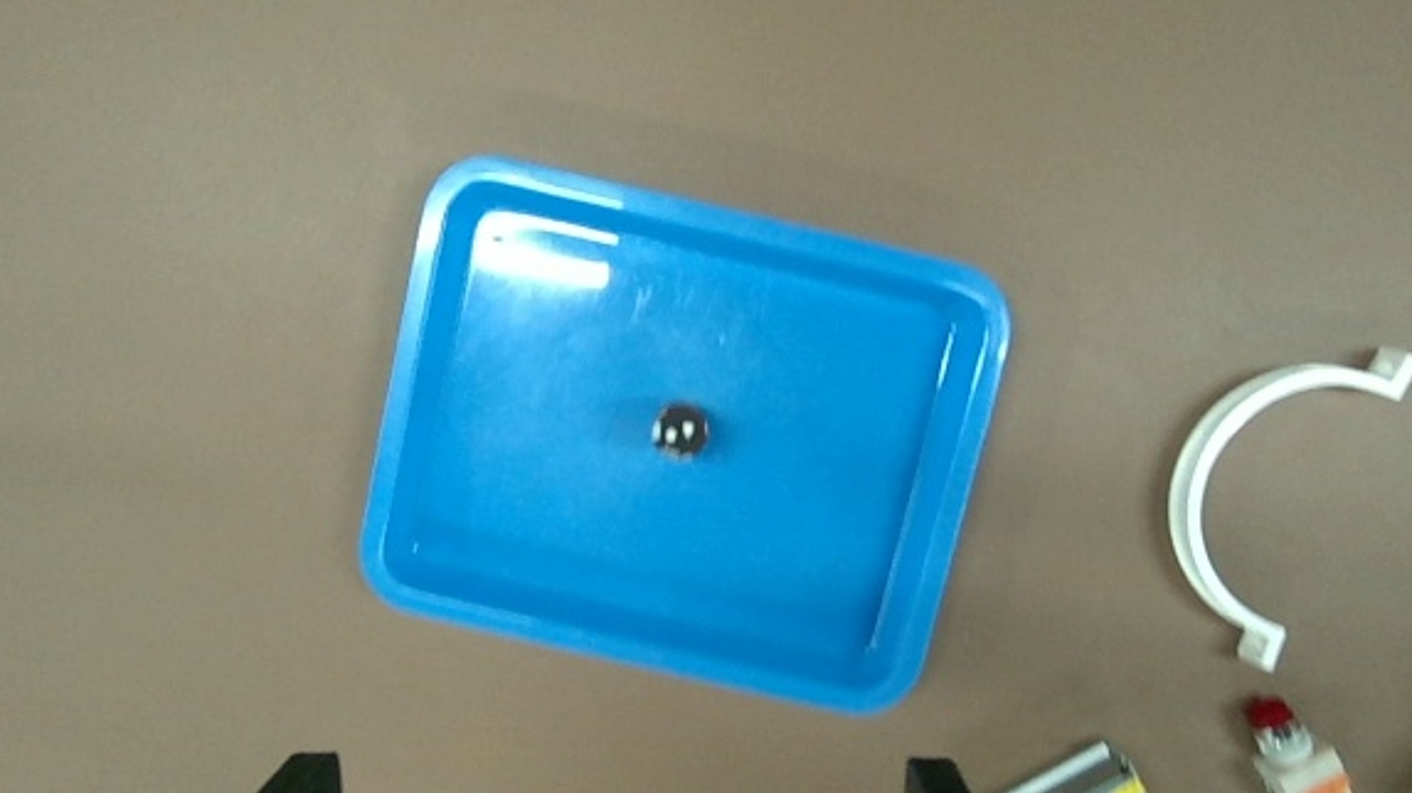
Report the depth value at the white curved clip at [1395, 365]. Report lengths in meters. 0.535
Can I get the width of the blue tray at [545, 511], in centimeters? 33.3
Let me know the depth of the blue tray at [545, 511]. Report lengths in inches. 22.6
